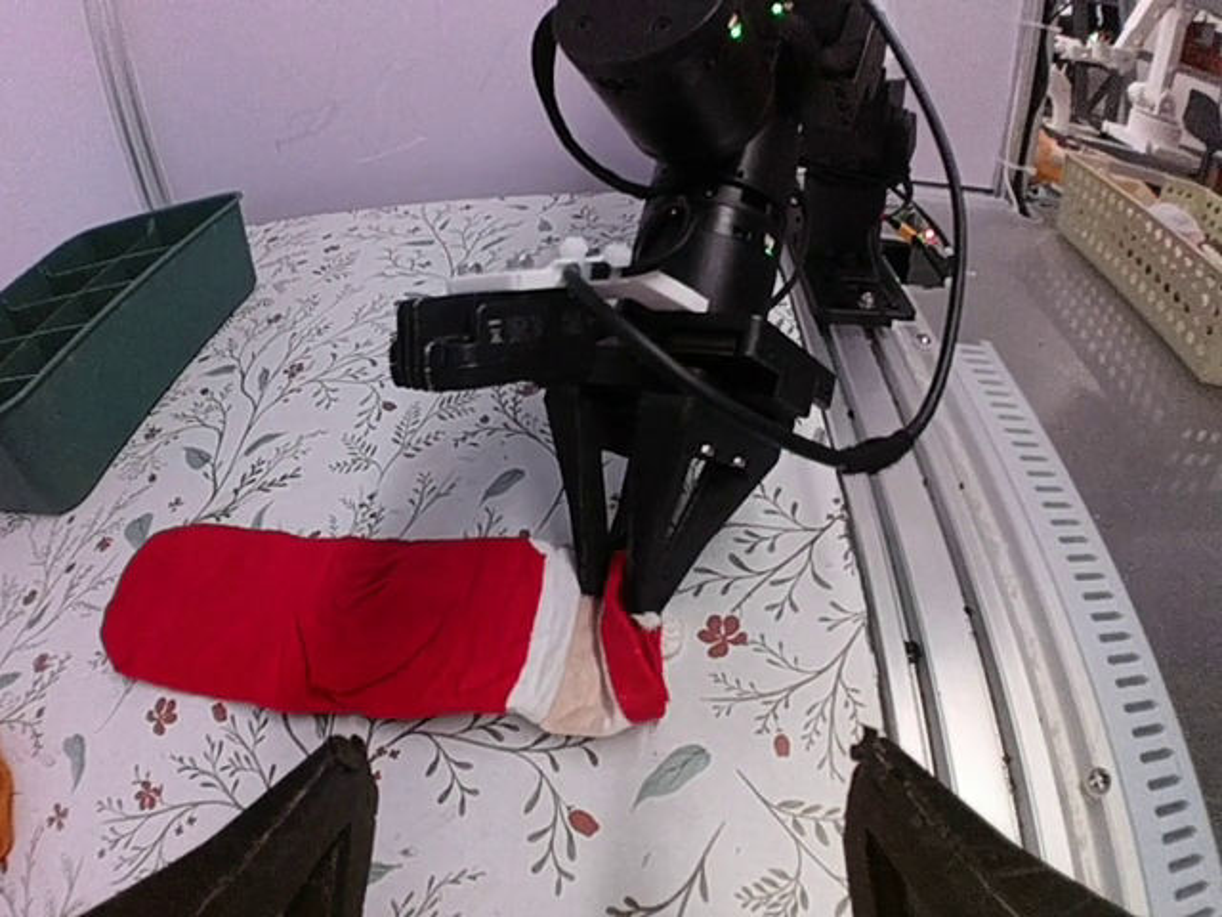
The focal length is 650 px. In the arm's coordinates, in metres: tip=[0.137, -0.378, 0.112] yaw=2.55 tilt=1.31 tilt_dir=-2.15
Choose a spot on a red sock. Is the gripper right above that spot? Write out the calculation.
Red sock: pixel (270, 619)
Spot straight below the gripper: (626, 895)
Offset right in the picture ≈ -0.142 m
Offset up in the picture ≈ 0.095 m
Picture right, in the arm's axes = (cos(yaw), sin(yaw)) = (cos(2.55), sin(2.55)) = (-0.830, 0.558)
Picture up, in the arm's axes = (-sin(yaw), cos(yaw)) = (-0.558, -0.830)
Move = offset right × picture right + offset up × picture up = -0.142 × (-0.830, 0.558) + 0.095 × (-0.558, -0.830) = (0.065, -0.158) m
New position = tip + move = (0.137, -0.378) + (0.065, -0.158) = (0.202, -0.536) m
Distance to move = √(0.065² + (-0.158)²) = 0.171 m
Lined up (within 0.02 m)? 0.171 ≥ 0.02, so no
